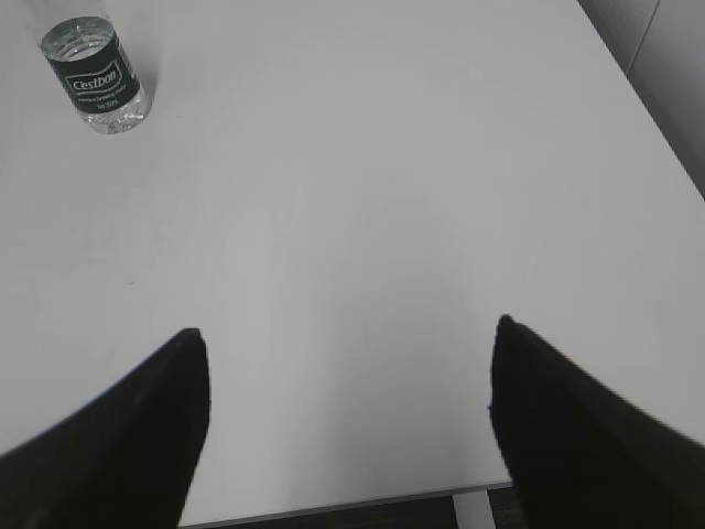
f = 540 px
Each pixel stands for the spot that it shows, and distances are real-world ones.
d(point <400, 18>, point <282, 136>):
20.0 cm
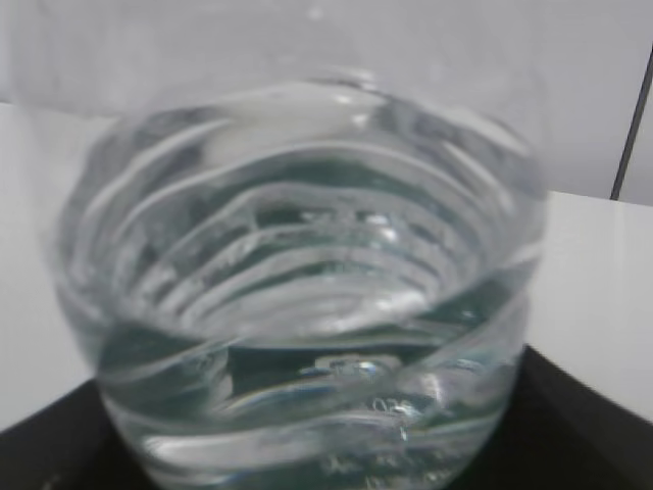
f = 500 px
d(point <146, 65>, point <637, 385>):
34.7 cm
